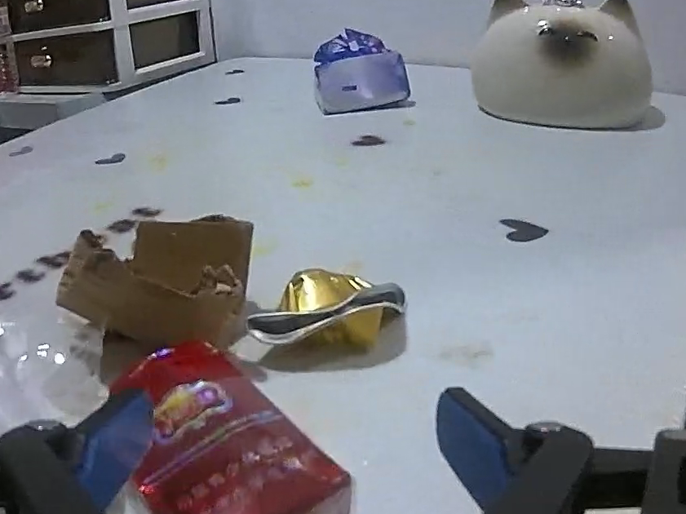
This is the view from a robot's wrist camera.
In camera coordinates, the gold foil wrapper has a depth of 261 mm.
The real-world width of the blue tissue pack is close to 89 mm.
In camera coordinates, the blue tissue pack has a depth of 582 mm.
